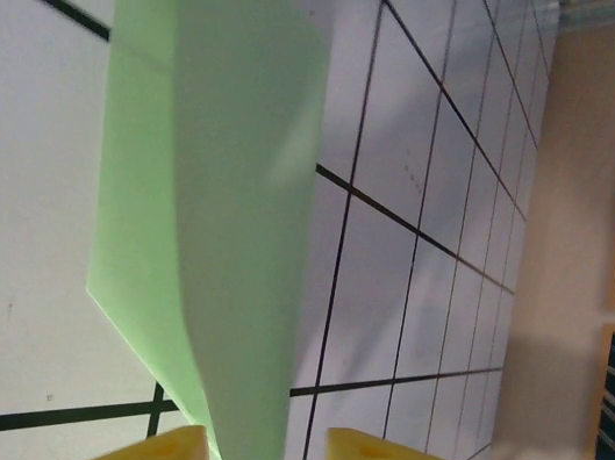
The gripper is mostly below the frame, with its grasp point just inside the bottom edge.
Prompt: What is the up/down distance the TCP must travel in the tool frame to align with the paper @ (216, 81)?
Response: up 6.4cm

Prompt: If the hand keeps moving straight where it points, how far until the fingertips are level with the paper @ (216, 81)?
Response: approx. 9.3cm

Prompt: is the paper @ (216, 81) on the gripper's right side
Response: no

